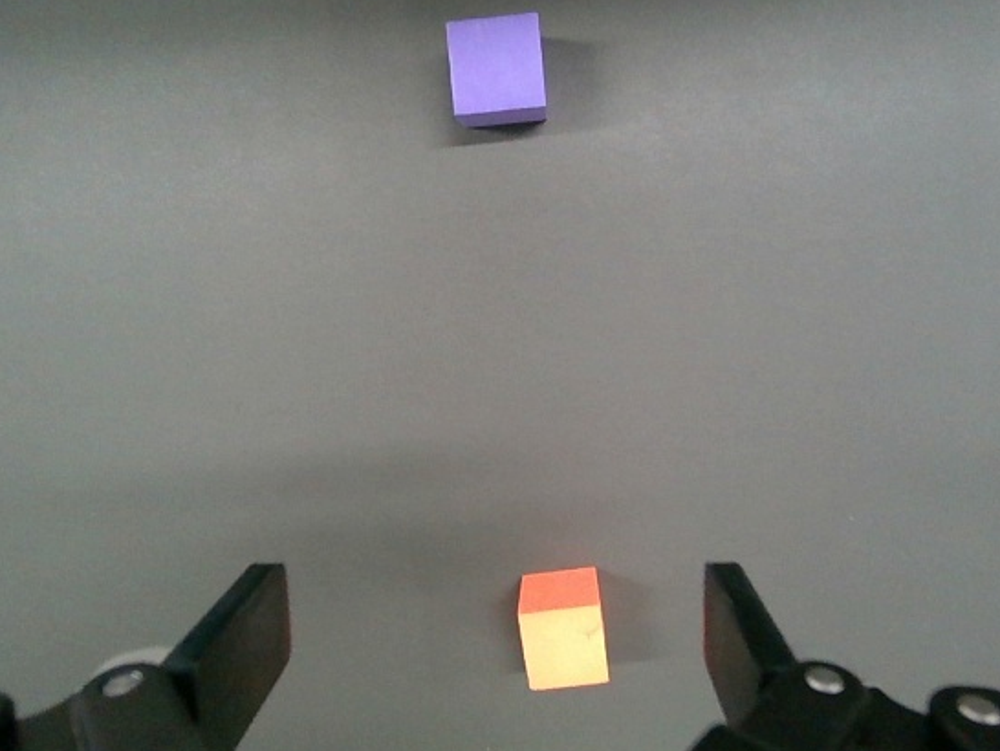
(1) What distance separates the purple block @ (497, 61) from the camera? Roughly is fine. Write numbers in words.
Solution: forty-six centimetres
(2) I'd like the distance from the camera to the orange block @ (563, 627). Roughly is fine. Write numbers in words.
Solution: fifty-one centimetres
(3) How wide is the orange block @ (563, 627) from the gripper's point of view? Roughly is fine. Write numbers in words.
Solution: six centimetres
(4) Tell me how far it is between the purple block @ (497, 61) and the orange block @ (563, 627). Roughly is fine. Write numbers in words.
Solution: forty centimetres
